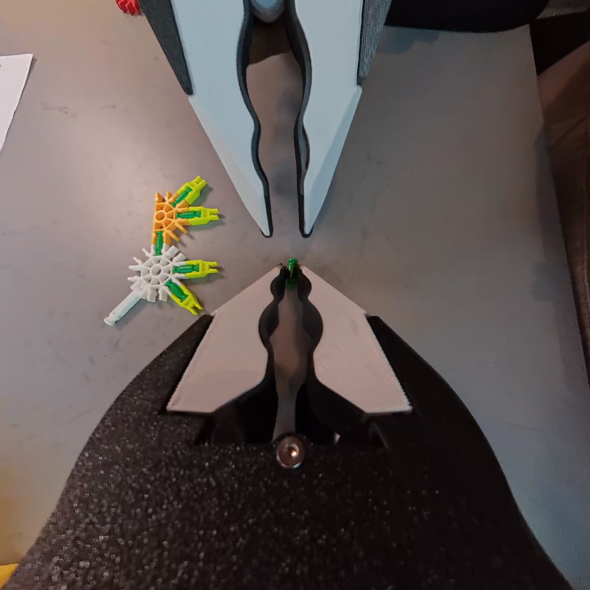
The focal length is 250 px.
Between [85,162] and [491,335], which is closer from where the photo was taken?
[491,335]

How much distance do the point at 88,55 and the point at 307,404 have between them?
327 mm

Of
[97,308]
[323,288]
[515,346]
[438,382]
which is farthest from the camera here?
[97,308]

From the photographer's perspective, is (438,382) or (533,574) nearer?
(533,574)

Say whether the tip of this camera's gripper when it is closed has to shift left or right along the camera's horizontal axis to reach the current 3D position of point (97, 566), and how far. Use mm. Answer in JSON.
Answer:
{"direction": "left", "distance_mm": 30}

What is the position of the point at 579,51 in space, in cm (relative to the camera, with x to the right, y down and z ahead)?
(19.2, -16.5, 16.8)

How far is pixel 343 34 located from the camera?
9.1 cm

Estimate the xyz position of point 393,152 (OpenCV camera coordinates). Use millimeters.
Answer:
(67, -97, 169)

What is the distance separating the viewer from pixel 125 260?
6.56 inches

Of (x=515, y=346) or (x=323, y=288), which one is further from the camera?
(x=515, y=346)

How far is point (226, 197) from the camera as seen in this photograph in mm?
171

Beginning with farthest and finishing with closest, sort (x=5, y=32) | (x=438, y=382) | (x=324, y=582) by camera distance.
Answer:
(x=5, y=32), (x=438, y=382), (x=324, y=582)

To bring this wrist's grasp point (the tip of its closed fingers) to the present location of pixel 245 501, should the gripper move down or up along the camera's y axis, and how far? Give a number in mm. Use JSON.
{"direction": "down", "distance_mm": 52}

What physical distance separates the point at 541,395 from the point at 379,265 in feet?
0.35

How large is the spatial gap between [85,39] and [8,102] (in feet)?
0.27

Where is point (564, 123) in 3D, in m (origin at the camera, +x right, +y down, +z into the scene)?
(0.173, -0.110, 0.159)

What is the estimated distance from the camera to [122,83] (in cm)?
19.9

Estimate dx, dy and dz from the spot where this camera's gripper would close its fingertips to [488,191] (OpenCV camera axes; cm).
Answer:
(12.3, -5.1, 0.5)

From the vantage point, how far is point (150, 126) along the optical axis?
18.8 centimetres

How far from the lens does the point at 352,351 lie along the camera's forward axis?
3.21 inches

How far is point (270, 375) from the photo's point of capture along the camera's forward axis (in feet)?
0.24

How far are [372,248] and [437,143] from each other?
0.09m

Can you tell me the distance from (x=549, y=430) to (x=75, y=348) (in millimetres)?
272

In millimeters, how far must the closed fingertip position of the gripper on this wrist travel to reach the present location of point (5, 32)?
347

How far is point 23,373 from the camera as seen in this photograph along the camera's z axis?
0.505 feet

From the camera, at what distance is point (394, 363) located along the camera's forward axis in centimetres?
7.7

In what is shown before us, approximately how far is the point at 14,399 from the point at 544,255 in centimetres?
32.9
